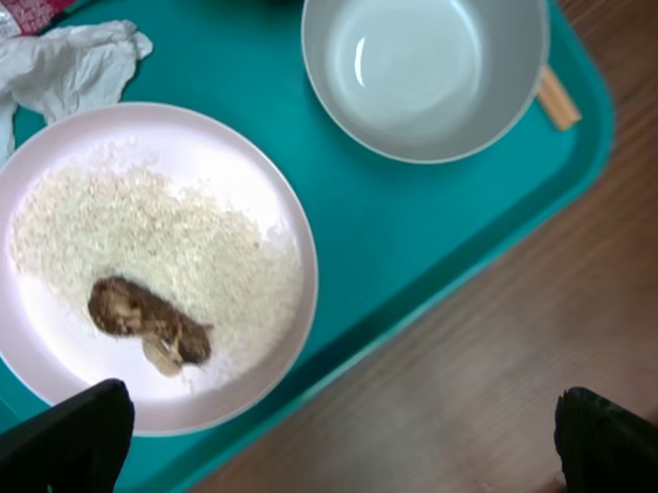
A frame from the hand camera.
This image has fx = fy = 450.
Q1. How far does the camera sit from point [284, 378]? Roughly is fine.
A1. 28 cm

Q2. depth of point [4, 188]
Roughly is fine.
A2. 25 cm

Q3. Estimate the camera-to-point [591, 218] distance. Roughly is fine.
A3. 27 cm

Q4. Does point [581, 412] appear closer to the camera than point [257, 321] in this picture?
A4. yes

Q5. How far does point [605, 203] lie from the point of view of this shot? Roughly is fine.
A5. 27 cm

